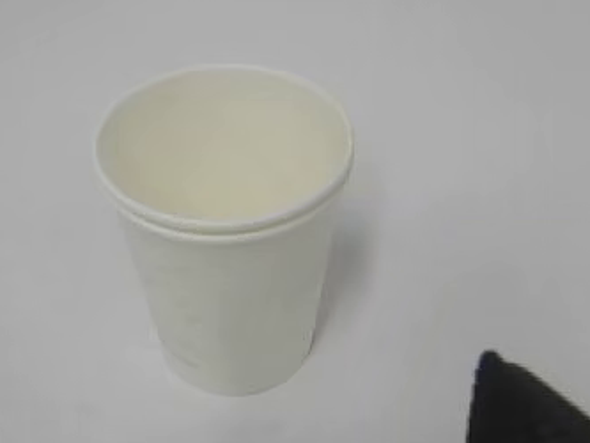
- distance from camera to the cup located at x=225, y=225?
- 8.5 in
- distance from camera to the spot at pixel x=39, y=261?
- 13.0 in
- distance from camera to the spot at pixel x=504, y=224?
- 13.5 in
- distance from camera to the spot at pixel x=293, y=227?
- 8.9 in
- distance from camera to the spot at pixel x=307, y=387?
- 11.3 in
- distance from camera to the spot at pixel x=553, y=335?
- 11.9 in
